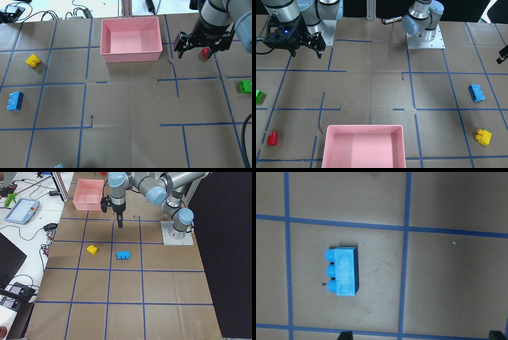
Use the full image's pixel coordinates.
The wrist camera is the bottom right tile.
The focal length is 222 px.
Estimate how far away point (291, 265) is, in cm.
46.2
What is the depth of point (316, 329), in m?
0.49
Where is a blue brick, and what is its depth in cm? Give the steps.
Position in the image: (344, 271)
Edges: (341, 247), (342, 295)
Size in pixels = sqrt((342 - 341)**2 + (295 - 247)**2) = 48 px
Physical size ~ 9.8 cm
Depth = focal length * physical size / size in pixels = 222 * 9.8 / 48 = 45.3 cm
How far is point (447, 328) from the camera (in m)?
0.49
